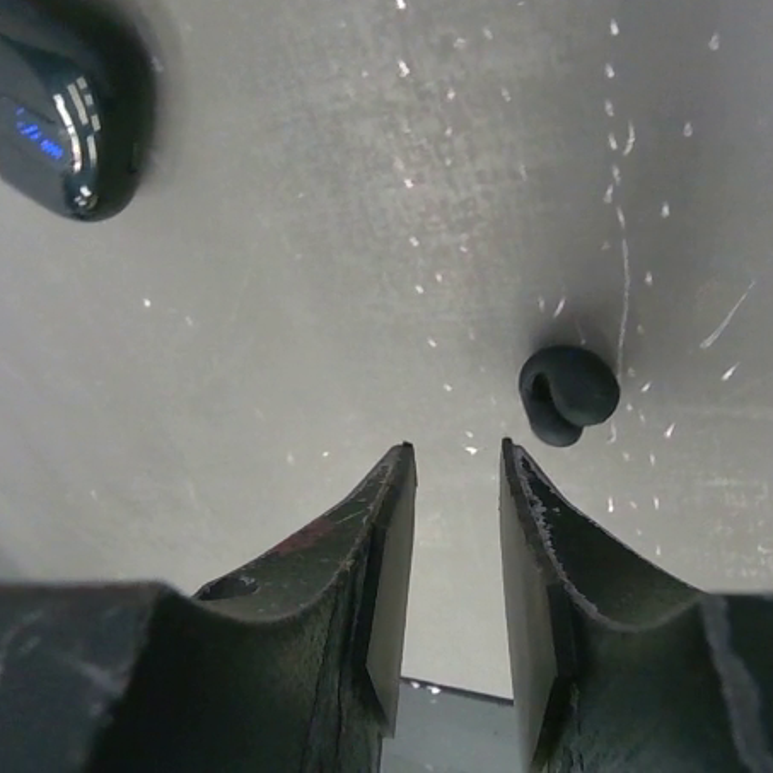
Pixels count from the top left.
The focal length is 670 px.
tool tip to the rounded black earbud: 0.030 m.
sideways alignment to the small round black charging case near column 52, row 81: 0.087 m to the left.
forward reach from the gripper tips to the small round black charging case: 0.060 m.
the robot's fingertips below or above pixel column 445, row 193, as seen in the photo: Below.
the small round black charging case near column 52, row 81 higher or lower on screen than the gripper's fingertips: Higher.
